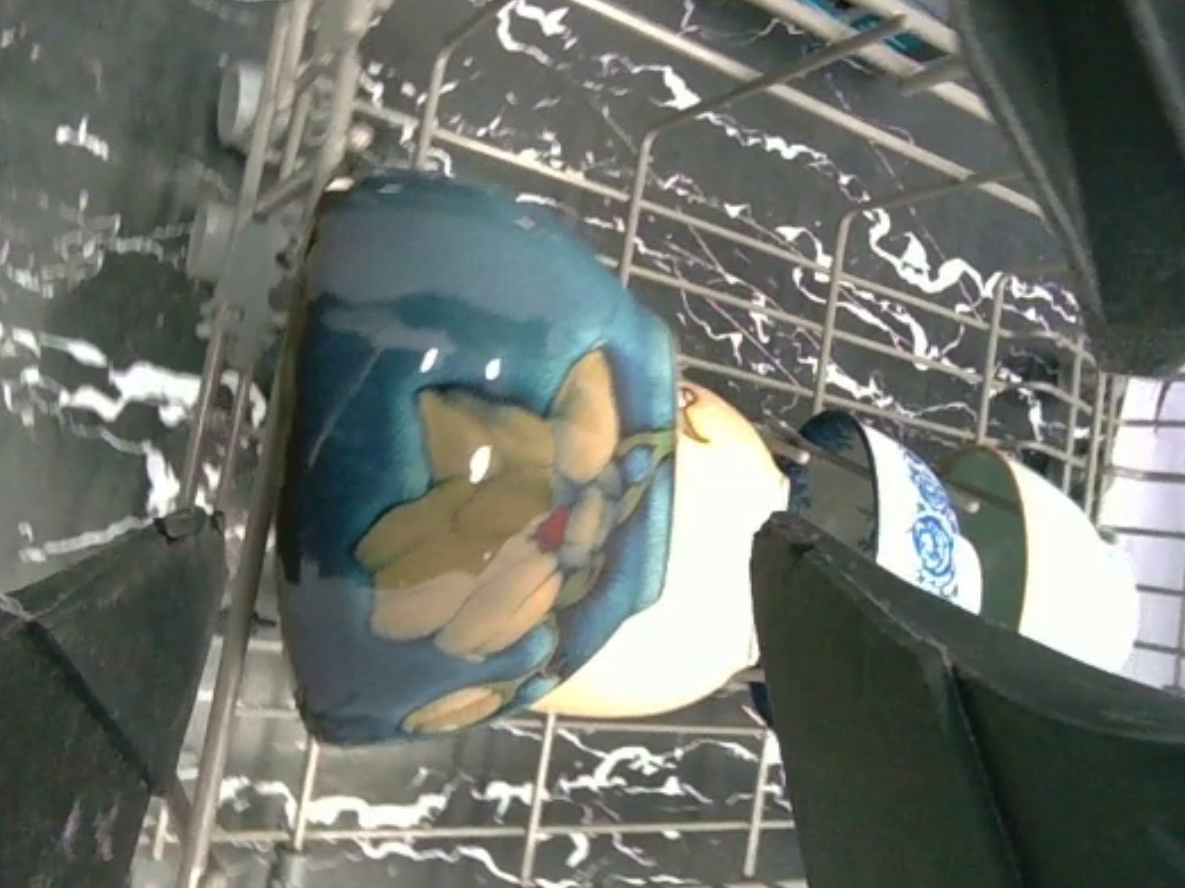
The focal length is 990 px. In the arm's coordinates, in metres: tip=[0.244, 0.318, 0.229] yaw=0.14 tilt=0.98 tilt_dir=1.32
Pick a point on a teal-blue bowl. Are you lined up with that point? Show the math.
Teal-blue bowl: pixel (477, 464)
Going straight down, the gripper lands at: (450, 526)
Error right in the image ≈ 0.004 m
Error up in the image ≈ 0.009 m
Image right, in the arm's axes = (cos(yaw), sin(yaw)) = (cos(0.14), sin(0.14)) = (0.990, 0.140)
Image up, in the arm's axes = (-sin(yaw), cos(yaw)) = (-0.140, 0.990)
Move = error right × image right + error up × image up = 0.004 × (0.990, 0.140) + 0.009 × (-0.140, 0.990) = (0.003, 0.009) m
Target = tip + move = (0.244, 0.318) + (0.003, 0.009) = (0.247, 0.327) m
Length of the move = √(0.003² + 0.009²) = 0.009 m
Lined up (within 0.02 m)? 0.009 < 0.02, so yes
